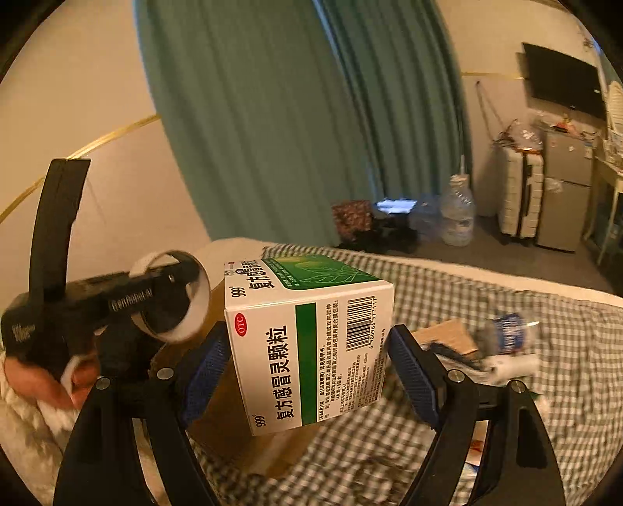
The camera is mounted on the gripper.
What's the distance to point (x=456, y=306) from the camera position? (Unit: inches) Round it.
Approximately 15 inches
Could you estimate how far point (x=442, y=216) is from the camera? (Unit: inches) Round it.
Approximately 54 inches
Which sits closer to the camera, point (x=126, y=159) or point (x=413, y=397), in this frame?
Point (x=413, y=397)
